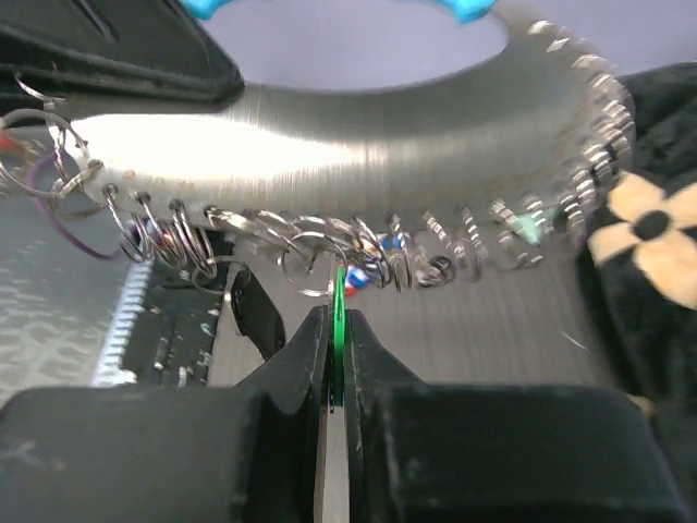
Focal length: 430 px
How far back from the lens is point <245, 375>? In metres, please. Approximately 0.445m.
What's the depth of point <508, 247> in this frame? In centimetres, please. Approximately 11.7cm.
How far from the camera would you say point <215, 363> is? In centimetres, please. Approximately 45.7cm.
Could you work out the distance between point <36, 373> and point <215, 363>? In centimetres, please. Approximately 20.7cm.
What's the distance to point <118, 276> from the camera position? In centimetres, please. Approximately 54.0cm.
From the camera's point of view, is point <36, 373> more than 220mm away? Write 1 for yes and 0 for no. 1
